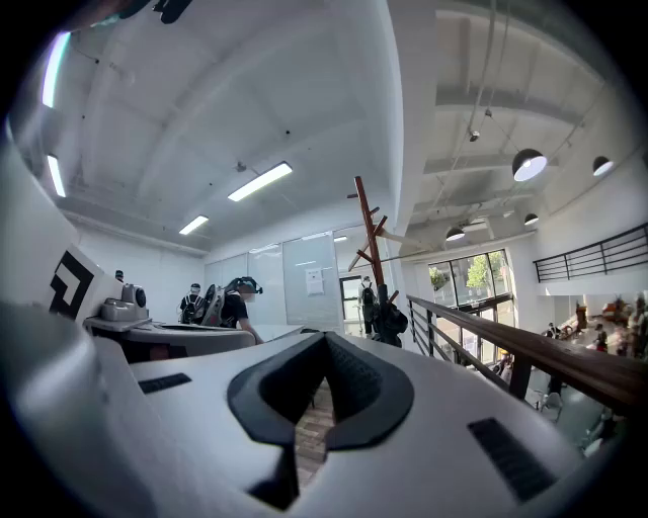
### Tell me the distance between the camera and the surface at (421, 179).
It's about 1.25 metres away.

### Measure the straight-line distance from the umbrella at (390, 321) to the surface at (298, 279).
The distance is about 2.58 metres.

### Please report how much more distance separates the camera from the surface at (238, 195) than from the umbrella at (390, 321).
Just about 1.74 metres.

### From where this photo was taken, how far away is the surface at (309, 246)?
The depth is 2.97 metres.

